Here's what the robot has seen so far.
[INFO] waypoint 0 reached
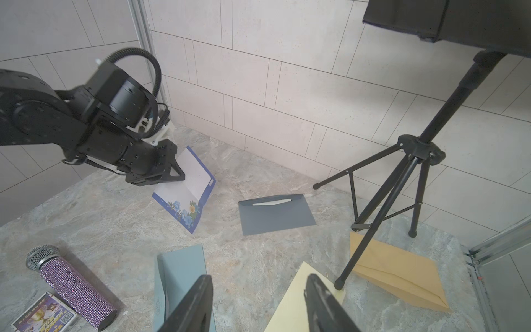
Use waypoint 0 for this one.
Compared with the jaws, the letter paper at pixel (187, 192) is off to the left.
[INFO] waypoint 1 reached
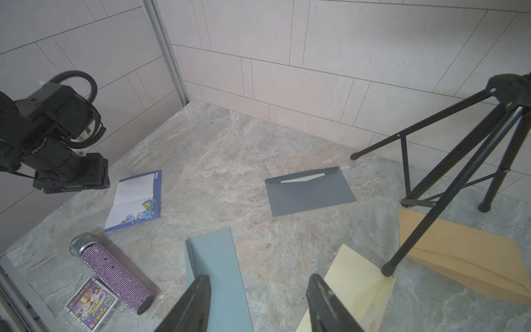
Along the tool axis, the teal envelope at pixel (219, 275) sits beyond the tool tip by 205 mm.
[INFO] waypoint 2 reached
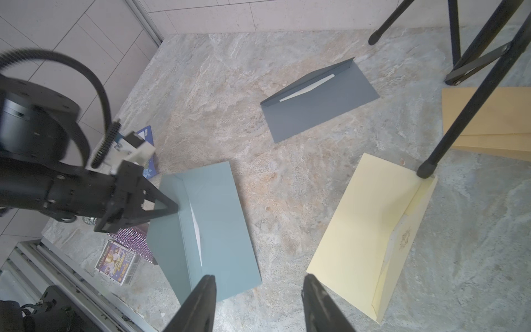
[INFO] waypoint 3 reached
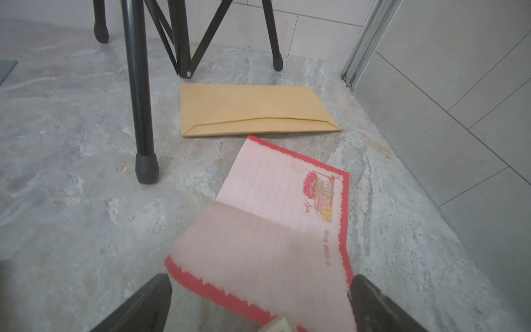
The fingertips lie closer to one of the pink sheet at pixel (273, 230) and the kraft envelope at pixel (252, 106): the pink sheet.
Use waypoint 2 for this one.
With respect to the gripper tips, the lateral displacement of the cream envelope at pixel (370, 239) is 176 mm to the right.
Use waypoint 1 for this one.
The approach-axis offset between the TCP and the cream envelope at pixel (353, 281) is 188 mm.
